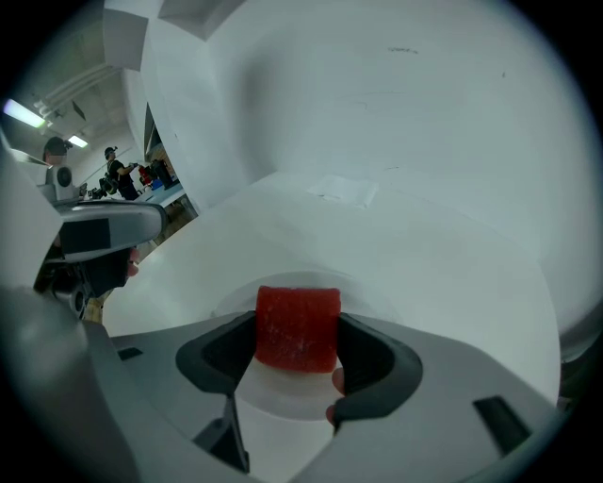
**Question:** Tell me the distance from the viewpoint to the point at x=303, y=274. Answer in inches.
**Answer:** Estimated at 6.8 in.

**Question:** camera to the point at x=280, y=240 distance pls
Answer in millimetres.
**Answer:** The camera is 221 mm from the point at x=280, y=240.

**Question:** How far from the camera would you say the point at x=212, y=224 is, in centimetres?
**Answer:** 27.2 cm.

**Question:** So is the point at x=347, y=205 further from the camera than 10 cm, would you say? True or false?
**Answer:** true

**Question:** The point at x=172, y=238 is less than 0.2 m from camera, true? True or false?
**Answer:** false

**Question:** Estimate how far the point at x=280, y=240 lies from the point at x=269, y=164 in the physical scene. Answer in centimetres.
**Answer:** roughly 34.2 cm

